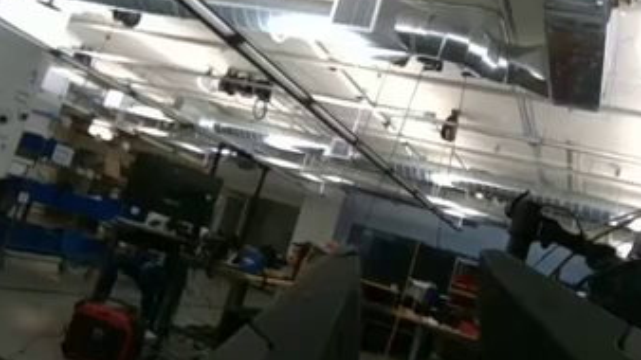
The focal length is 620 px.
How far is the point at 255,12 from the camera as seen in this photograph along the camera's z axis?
4.10 m

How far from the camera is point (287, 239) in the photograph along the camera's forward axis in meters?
5.69

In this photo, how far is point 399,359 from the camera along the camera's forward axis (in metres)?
5.57

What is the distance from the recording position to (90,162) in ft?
19.38

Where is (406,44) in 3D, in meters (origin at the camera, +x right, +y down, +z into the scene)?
(0.546, -0.851, 3.807)

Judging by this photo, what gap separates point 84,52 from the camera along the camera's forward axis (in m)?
6.05

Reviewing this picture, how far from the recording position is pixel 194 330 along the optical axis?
181.89 inches

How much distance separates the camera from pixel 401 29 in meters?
3.72

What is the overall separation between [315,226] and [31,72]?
299.4 centimetres

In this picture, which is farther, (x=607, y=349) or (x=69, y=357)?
(x=69, y=357)

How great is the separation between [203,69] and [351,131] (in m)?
1.53

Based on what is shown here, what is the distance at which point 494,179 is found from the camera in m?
5.68

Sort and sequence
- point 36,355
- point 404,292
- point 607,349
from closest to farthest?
point 607,349, point 36,355, point 404,292

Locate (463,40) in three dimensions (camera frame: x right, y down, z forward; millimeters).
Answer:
(881, -854, 3691)

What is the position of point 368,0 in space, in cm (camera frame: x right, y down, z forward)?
(30.7, -111.9, 379.7)

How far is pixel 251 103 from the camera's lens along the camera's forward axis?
600.3 centimetres

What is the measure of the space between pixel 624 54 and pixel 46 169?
498.0 centimetres

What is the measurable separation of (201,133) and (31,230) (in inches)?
68.28

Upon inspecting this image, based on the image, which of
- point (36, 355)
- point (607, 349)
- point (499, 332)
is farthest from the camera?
point (36, 355)

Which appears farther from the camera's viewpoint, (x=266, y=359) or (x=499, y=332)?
(x=499, y=332)

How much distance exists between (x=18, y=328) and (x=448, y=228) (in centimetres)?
354.2

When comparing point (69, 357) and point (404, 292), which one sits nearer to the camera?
point (69, 357)

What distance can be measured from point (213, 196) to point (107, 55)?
7.353 ft
